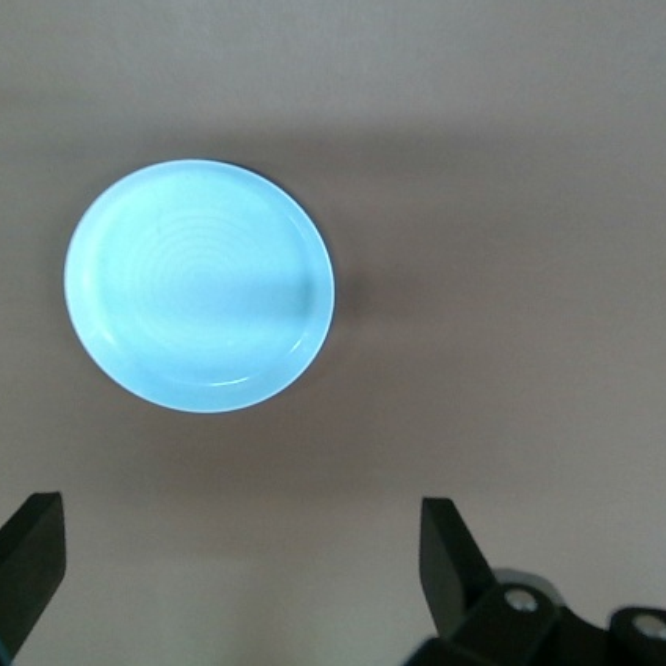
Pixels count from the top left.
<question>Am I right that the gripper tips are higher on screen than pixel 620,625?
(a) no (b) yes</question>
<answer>b</answer>
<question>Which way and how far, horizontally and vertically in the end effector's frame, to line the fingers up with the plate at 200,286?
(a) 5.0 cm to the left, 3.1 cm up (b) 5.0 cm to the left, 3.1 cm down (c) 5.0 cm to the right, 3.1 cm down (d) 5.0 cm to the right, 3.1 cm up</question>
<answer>a</answer>
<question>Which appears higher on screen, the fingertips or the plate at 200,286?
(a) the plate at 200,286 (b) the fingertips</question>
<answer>a</answer>
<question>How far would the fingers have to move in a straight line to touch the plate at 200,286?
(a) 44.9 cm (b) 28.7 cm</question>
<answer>b</answer>
